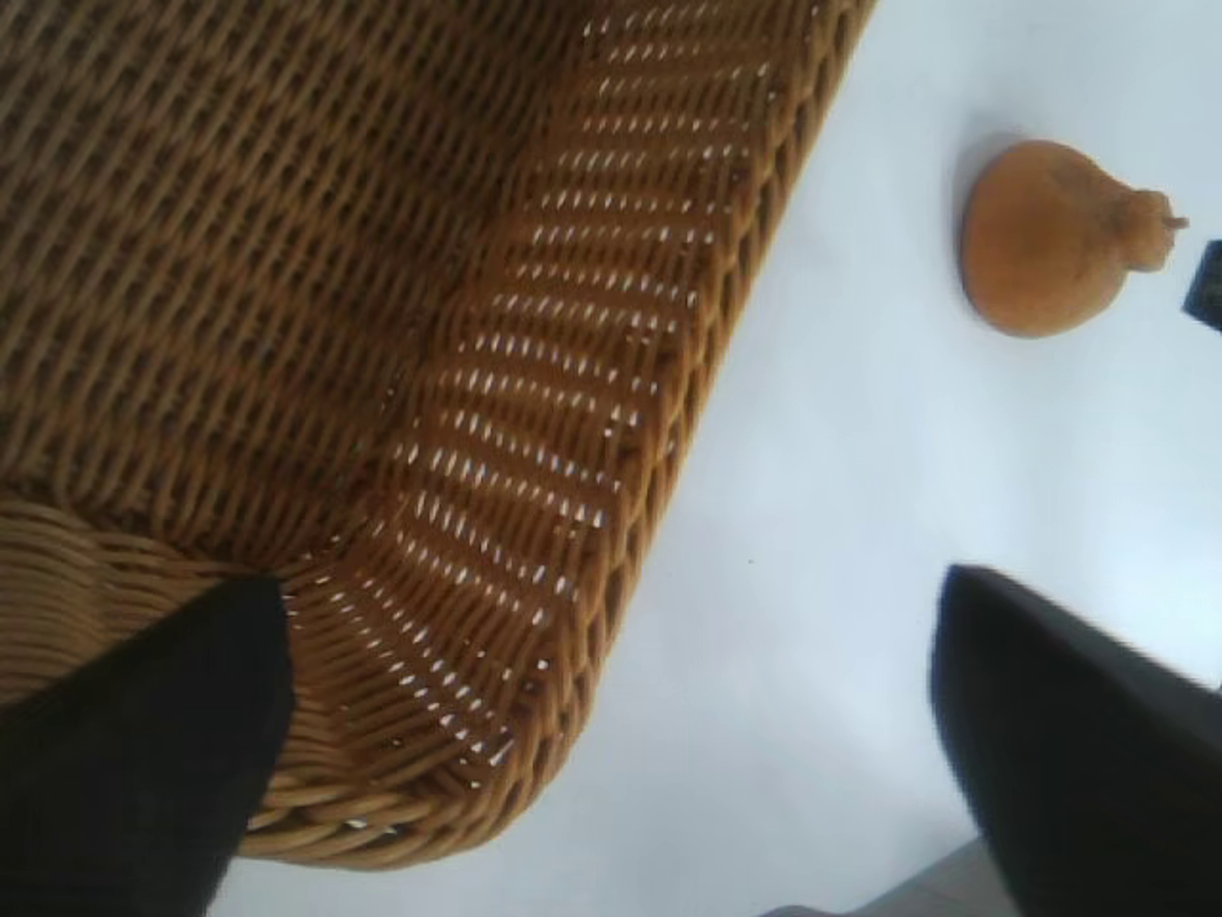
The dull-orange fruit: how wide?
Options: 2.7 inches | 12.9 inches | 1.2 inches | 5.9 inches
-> 2.7 inches
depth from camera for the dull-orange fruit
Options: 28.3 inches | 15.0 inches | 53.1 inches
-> 15.0 inches
